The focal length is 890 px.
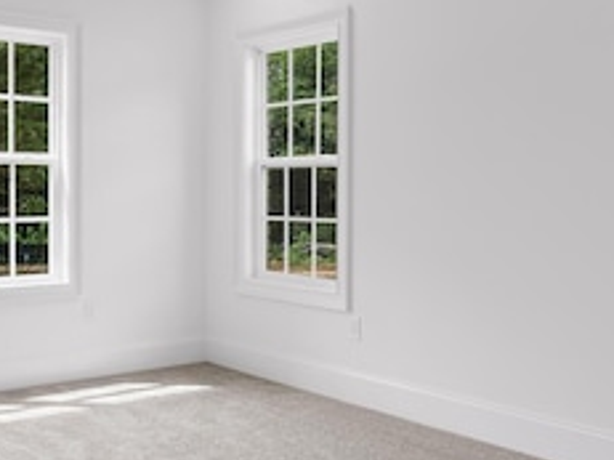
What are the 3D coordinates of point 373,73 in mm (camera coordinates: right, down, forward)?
(330, -830, 4775)

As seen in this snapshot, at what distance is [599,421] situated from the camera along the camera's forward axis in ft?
12.9

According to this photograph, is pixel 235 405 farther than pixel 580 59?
Yes

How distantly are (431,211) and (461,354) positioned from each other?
0.70 meters

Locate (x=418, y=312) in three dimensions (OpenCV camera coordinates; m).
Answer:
(0.53, 0.40, 4.60)

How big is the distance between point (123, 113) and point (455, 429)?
2.63 m

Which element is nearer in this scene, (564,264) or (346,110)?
(564,264)

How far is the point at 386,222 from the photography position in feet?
15.6

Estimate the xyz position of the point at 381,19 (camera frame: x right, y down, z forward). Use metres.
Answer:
(0.37, -1.10, 4.71)

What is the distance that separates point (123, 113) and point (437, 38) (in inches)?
78.2

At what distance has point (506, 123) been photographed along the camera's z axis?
4.21 m

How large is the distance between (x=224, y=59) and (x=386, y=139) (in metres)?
1.44

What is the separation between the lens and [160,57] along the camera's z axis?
553 centimetres

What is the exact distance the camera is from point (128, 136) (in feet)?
17.7

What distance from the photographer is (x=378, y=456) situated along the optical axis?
401 centimetres

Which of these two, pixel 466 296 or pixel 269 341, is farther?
pixel 269 341

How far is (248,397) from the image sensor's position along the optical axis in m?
4.92

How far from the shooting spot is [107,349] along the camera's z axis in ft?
17.6

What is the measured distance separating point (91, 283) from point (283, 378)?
1264 mm

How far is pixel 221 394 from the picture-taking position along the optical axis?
16.2 feet

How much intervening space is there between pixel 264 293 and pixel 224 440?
4.78 feet
